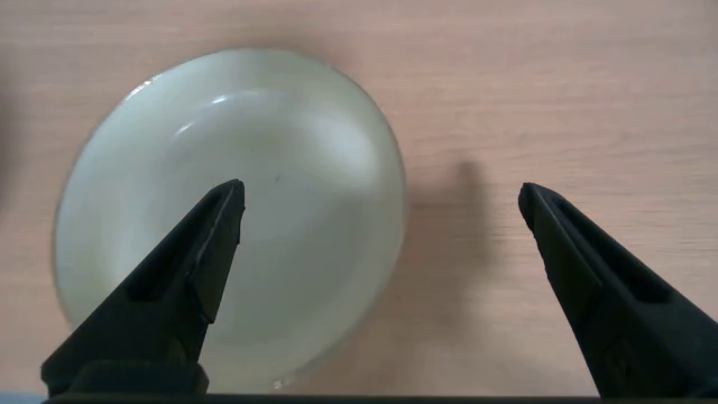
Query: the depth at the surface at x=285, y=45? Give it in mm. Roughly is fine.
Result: 230
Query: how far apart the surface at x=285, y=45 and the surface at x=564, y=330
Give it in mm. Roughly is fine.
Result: 215
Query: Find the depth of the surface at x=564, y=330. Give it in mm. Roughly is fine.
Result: 152
